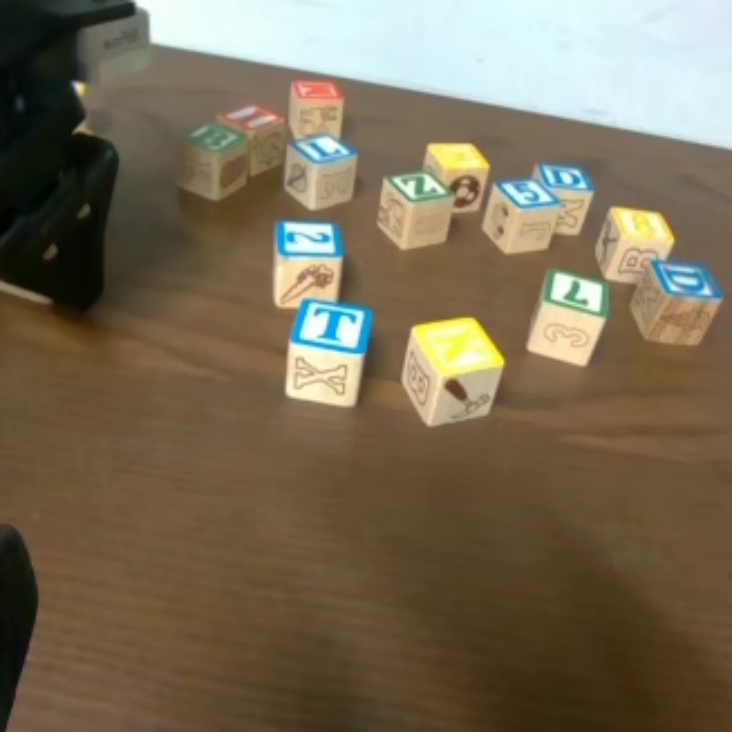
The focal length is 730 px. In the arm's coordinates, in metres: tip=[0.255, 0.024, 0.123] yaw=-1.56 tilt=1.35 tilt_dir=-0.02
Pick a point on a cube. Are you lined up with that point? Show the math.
Cube: pixel (451, 361)
Where the gripper would land if lowered straight down: below the picture
Error right in the picture ~ 0.034 m
Error up in the picture ~ 0.164 m
Picture right, in the arm's axes = (cos(yaw), sin(yaw)) = (cos(-1.56), sin(-1.56)) = (0.011, -1.000)
Picture up, in the arm's axes = (-sin(yaw), cos(yaw)) = (1.000, 0.011)
Move = error right * picture right + error up * picture up = 0.034 * (0.011, -1.000) + 0.164 * (1.000, 0.011) = (0.164, -0.032) m
Target = tip + move = (0.255, 0.024) + (0.164, -0.032) = (0.419, -0.008) m
Distance to move = sqrt(0.164**2 + (-0.032)**2) = 0.167 m
Lined up (within 0.02 m)? 0.167 >= 0.02, so no
